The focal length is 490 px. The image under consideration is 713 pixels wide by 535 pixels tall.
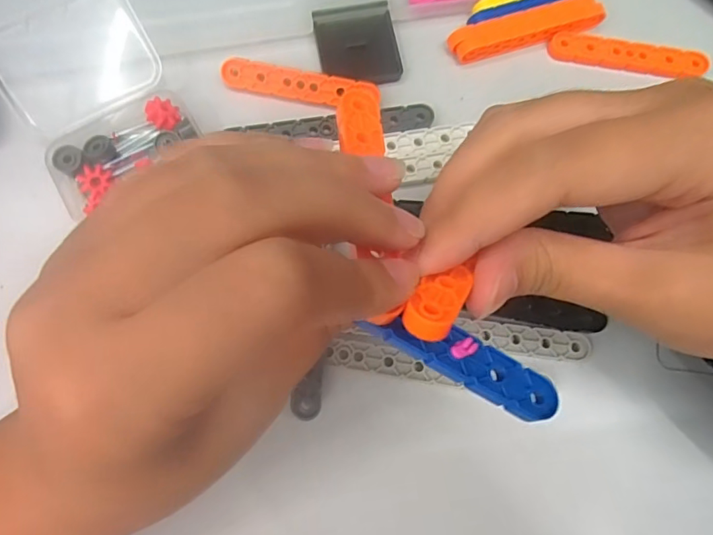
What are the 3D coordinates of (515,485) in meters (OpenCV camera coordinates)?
(0.065, 0.090, 0.205)

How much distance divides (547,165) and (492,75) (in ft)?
0.481

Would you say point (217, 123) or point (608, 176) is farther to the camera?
point (217, 123)

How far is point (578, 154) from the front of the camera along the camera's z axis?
115mm

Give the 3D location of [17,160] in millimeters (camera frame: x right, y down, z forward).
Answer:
(-157, -50, 217)

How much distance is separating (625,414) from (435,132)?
146 mm

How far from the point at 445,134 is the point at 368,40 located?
0.338 feet

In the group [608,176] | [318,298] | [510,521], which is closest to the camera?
[318,298]

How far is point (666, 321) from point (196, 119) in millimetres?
197

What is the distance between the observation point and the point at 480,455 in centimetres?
20.9

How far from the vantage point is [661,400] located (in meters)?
0.214

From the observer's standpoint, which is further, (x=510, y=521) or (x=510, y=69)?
(x=510, y=69)

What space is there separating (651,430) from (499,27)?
0.191 meters

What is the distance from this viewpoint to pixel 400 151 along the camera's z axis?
159mm

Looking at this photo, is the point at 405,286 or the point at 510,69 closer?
the point at 405,286

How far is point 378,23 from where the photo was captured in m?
0.237

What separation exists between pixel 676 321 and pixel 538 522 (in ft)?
0.371

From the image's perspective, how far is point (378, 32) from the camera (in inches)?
9.31

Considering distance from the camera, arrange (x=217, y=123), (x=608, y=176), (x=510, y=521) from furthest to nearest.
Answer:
(x=217, y=123), (x=510, y=521), (x=608, y=176)

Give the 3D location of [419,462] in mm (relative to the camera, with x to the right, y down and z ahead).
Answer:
(26, 83, 209)

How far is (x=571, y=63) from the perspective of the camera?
24.6 centimetres

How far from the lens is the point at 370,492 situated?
0.674 ft

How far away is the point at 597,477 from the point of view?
0.678 ft
